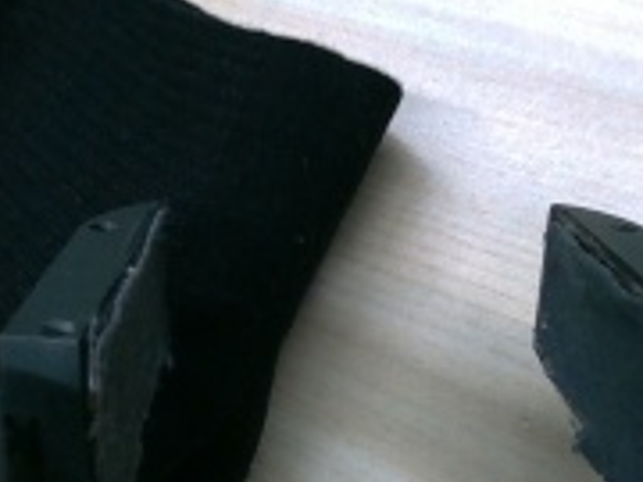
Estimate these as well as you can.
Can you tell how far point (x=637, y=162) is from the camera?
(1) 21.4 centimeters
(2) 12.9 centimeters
(2) 12.9 centimeters
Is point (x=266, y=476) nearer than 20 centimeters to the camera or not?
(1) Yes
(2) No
(1) Yes
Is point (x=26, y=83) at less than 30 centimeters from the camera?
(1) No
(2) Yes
(2) Yes
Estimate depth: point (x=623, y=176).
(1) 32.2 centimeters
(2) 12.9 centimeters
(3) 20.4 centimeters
(2) 12.9 centimeters
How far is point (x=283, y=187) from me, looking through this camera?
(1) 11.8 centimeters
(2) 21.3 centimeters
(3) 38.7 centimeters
(1) 11.8 centimeters
